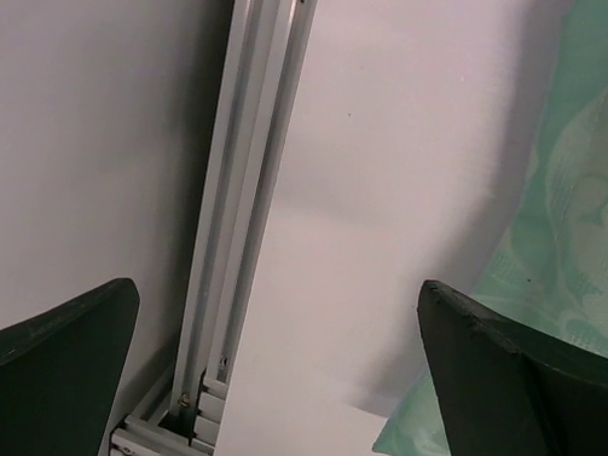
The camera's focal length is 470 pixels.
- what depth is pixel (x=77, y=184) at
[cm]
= 28.7
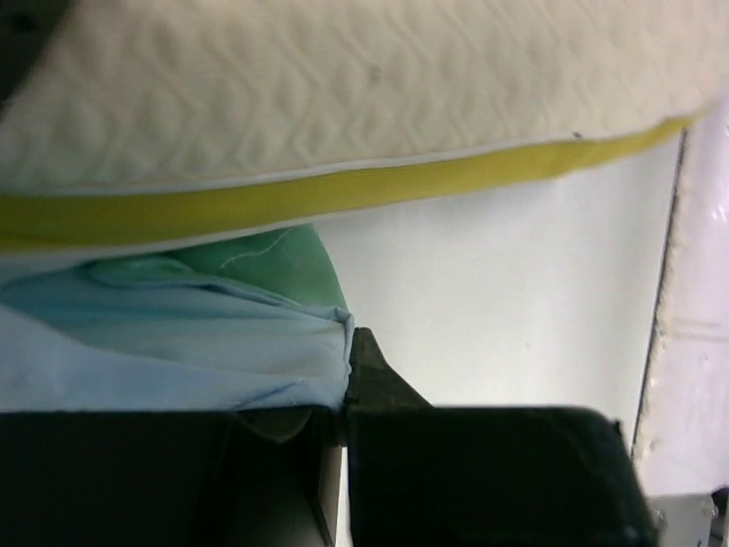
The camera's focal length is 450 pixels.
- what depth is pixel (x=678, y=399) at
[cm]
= 34.0
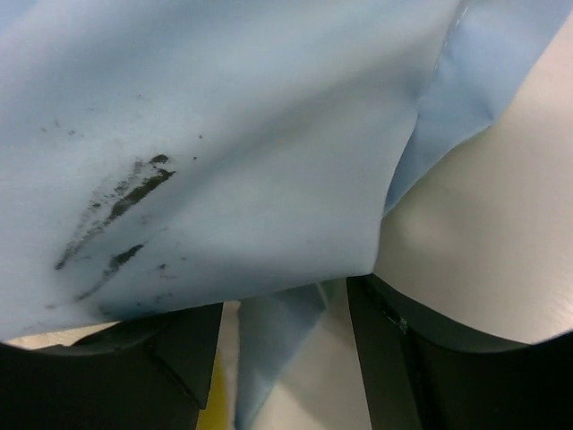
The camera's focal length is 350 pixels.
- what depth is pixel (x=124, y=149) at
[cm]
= 8.0
